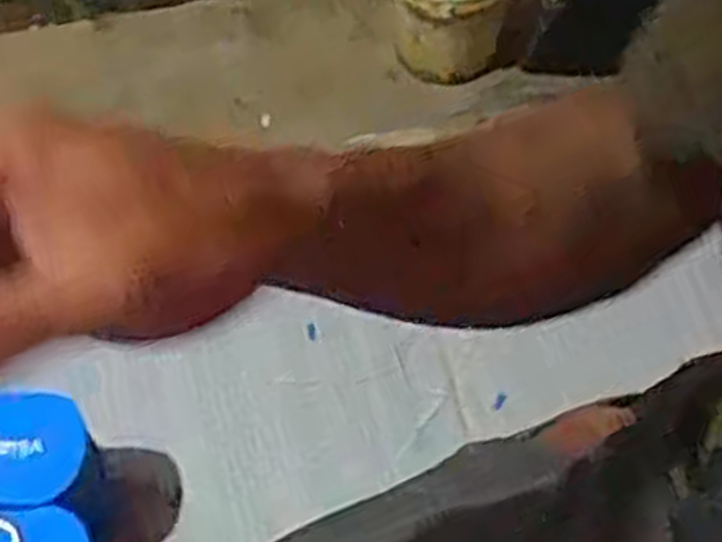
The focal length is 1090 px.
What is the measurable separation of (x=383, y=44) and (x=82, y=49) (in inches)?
12.48

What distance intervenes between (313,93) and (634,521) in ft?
2.33

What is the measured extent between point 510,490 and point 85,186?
0.35 m

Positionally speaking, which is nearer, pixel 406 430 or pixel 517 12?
pixel 406 430

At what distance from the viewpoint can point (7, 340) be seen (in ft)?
0.73

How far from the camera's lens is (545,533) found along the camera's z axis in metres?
0.50

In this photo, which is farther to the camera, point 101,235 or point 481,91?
point 481,91

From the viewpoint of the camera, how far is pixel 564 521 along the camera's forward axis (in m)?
0.50

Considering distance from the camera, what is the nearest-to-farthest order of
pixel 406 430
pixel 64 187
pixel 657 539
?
pixel 64 187 < pixel 657 539 < pixel 406 430

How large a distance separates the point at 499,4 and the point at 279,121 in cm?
24.9

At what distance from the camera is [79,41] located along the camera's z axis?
1143mm

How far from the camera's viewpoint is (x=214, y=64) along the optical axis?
111.9 cm

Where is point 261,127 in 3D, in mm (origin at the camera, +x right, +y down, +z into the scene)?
(-101, -146, 1106)

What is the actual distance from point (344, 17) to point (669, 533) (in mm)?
774

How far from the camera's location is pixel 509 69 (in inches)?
43.23

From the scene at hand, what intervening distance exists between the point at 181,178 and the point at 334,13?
0.93 meters

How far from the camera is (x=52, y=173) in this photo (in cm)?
23.7

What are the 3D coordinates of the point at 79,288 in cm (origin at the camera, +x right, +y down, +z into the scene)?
(-6.0, 0.4, 23.2)

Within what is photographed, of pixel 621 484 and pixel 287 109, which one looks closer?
pixel 621 484

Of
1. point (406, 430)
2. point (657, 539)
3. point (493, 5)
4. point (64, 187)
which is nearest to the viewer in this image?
point (64, 187)

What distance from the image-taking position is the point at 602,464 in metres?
0.53

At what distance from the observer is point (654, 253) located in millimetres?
420

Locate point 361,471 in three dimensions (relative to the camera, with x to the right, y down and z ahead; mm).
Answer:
(0, 151, 822)
